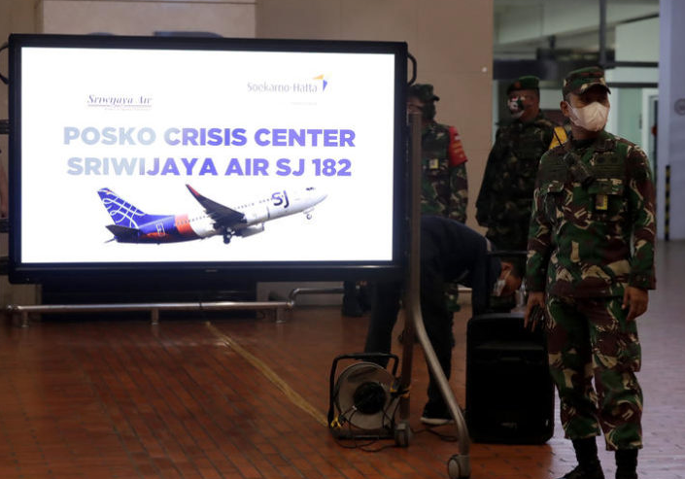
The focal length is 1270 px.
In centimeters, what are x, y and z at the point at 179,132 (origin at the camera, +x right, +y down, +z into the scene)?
(-83, -54, 649)

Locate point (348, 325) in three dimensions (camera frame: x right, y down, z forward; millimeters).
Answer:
(50, 749, 11037)

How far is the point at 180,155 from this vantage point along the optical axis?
6497 mm

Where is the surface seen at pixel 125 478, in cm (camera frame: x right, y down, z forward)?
(-99, 109, 582)

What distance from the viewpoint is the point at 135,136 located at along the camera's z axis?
21.1 ft

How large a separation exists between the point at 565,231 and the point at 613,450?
0.95 metres

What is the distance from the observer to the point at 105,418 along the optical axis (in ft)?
23.3

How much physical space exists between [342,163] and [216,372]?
8.10 feet

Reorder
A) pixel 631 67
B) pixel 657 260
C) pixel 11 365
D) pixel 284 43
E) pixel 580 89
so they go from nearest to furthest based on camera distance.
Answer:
pixel 580 89
pixel 284 43
pixel 11 365
pixel 657 260
pixel 631 67

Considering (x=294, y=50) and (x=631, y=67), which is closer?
(x=294, y=50)

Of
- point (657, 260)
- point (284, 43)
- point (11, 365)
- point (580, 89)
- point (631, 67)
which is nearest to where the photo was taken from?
point (580, 89)

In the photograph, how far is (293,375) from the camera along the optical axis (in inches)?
334

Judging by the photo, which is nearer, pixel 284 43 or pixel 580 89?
pixel 580 89

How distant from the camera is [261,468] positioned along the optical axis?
19.8 feet

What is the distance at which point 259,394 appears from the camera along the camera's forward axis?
781 cm

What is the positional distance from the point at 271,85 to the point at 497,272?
1578 mm

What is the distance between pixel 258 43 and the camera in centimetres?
650

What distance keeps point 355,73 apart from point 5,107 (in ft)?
19.4

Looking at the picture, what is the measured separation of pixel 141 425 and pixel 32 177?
60.4 inches

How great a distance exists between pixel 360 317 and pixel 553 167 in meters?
6.19

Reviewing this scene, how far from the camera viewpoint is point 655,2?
2230cm

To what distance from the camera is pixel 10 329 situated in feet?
34.8

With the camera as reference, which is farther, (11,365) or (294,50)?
(11,365)
